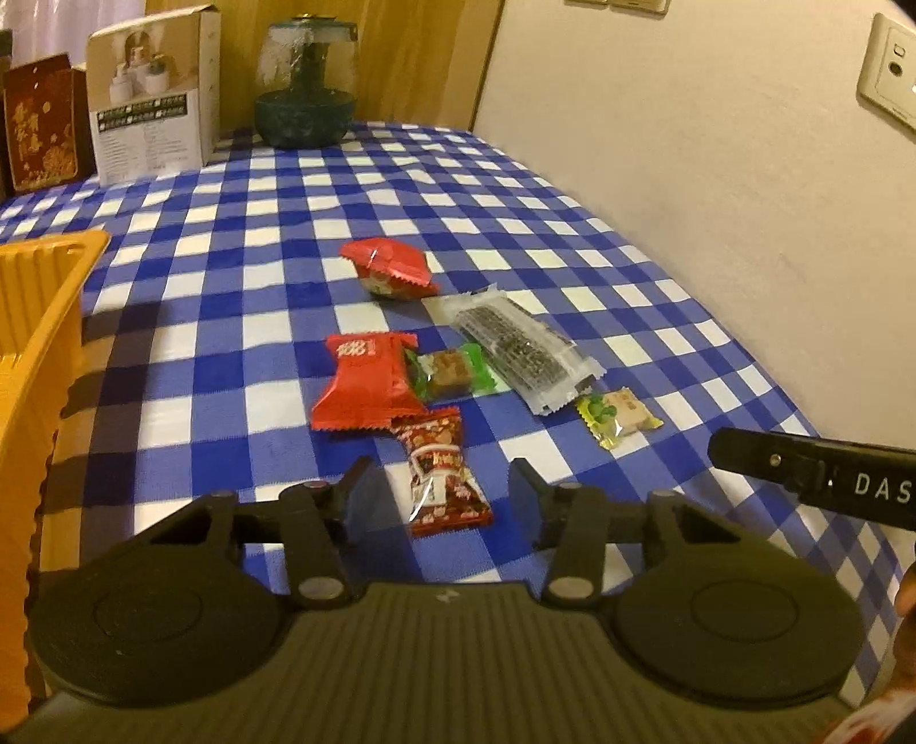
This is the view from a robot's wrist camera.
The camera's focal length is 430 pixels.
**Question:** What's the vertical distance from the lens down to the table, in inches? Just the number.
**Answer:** 6.1

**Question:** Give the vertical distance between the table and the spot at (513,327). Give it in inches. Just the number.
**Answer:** 0.8

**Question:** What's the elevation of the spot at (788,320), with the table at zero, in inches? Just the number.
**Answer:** 1.9

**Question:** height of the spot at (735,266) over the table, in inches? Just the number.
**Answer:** 2.0

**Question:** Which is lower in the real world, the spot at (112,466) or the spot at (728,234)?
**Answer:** spot at (112,466)

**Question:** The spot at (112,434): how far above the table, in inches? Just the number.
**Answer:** 0.0

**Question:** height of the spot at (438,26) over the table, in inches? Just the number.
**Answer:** 6.7

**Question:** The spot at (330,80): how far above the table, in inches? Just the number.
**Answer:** 3.4

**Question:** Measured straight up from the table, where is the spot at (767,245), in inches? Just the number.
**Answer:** 3.4

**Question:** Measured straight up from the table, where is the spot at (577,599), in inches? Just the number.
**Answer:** 3.7

